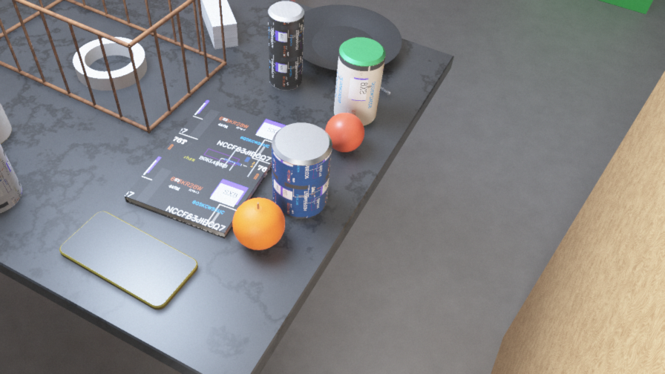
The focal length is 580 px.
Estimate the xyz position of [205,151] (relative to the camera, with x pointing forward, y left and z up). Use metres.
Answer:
(0.824, 0.179, 0.051)

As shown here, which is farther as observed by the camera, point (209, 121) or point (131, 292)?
point (209, 121)

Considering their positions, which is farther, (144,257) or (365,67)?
(365,67)

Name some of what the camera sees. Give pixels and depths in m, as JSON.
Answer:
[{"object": "block", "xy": [214, 23], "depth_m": 0.976}, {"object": "can", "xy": [300, 169], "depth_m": 0.695}, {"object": "phone", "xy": [130, 260], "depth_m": 0.702}, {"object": "plate", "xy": [343, 27], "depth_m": 1.065}]

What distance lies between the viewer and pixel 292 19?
0.844 m

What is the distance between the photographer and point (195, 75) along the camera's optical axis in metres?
0.953

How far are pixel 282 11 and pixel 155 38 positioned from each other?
0.613 feet

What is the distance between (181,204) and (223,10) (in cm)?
40.7

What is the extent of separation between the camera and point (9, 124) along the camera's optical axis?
83.1 centimetres

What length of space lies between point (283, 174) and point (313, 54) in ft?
1.174

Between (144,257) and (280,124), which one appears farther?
(280,124)

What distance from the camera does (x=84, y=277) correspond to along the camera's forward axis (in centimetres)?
69.1

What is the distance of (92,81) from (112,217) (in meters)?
0.274

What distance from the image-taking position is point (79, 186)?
2.567 ft

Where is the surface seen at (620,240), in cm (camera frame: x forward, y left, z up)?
(72.6, -35.7, -6.6)

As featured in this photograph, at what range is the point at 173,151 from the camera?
82.0cm

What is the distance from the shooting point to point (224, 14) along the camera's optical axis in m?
0.995

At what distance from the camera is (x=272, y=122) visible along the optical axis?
87.2cm
